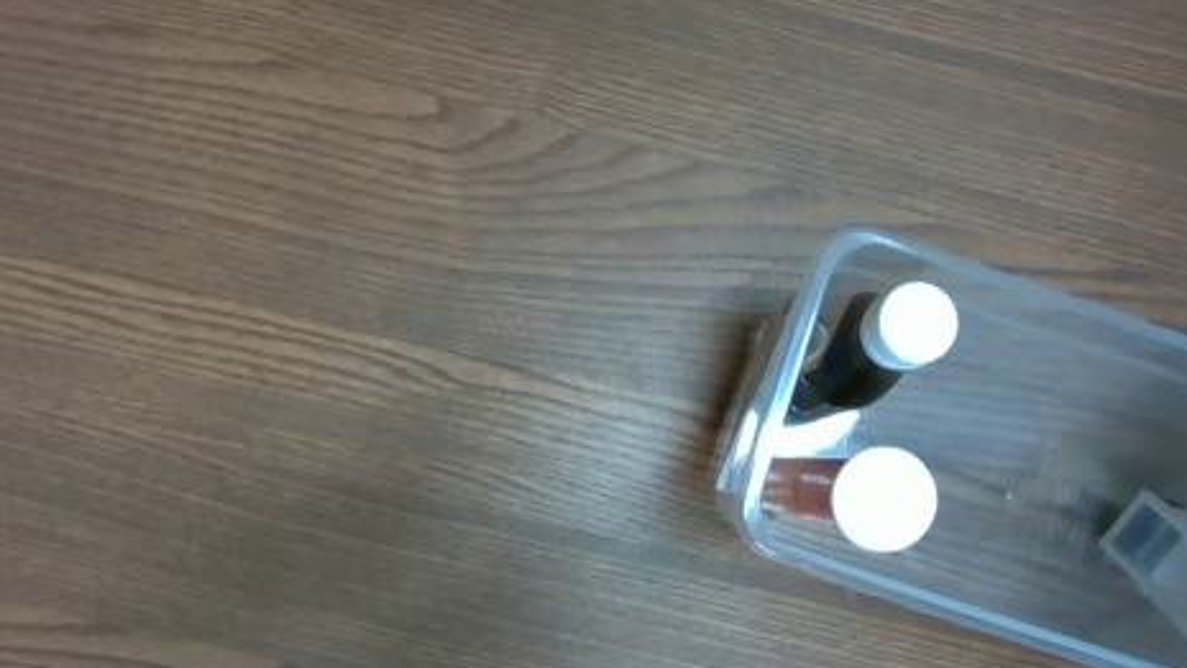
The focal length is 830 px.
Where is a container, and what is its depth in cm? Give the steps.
Location: (1078, 410)
Edge pixels: (1038, 646), (1144, 320)
Size in the image = √((1144 - 1038)² + (646 - 320)²) = 343 px
True size ≈ 17.7 cm
Depth = focal length × true size / size in the image = 830 × 17.7 / 343 = 42.8 cm
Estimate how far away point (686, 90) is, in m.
0.417
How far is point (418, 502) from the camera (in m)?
0.401
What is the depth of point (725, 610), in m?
0.408
